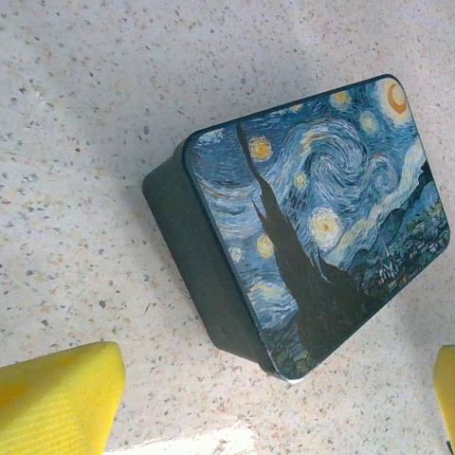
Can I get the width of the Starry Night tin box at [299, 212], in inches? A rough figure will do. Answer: 5 inches
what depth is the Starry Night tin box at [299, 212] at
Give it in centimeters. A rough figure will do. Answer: 19 centimeters
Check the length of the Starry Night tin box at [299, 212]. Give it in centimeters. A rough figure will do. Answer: 18 centimeters
